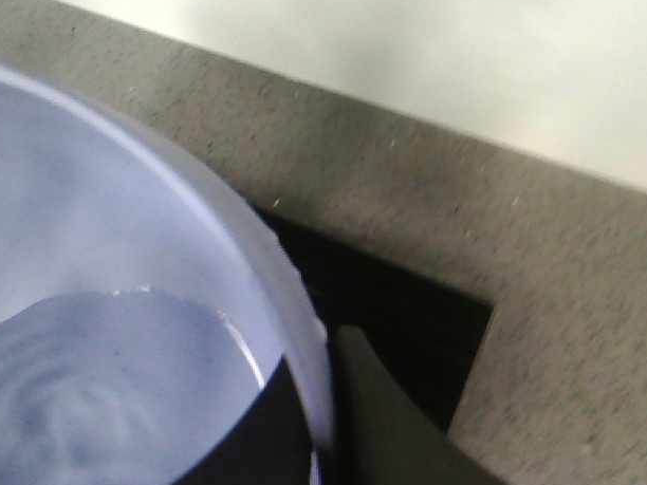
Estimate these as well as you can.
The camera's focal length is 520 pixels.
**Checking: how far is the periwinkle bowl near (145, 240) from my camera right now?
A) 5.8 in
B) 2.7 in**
A

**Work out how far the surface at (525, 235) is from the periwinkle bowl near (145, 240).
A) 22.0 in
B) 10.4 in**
B

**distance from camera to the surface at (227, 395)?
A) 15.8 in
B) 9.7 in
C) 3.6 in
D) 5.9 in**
D

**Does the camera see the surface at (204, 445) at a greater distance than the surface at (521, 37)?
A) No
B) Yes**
A

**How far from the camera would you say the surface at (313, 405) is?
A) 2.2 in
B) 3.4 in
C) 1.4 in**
B

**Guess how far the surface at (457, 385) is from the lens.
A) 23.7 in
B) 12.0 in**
B

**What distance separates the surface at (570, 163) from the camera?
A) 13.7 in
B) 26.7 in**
A

